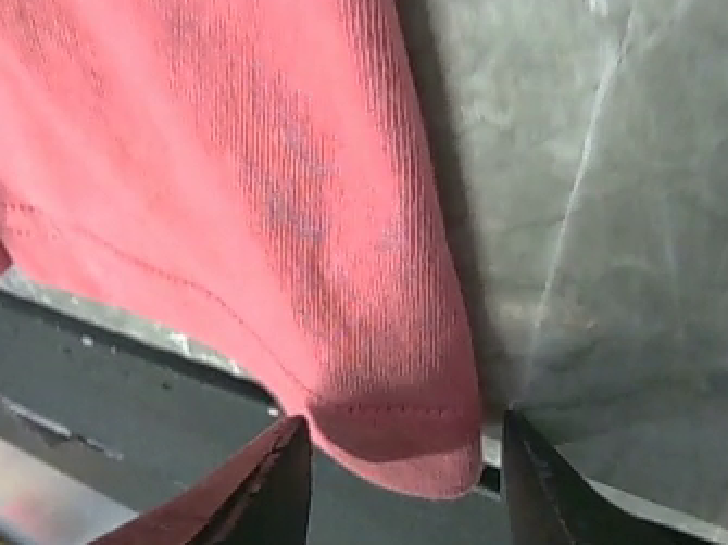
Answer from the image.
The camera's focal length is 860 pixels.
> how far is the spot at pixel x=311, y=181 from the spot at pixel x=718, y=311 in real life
That's roughly 0.057 m.
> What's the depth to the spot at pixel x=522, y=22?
Roughly 0.090 m from the viewpoint.
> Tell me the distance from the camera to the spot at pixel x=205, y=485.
Depth: 0.108 m.
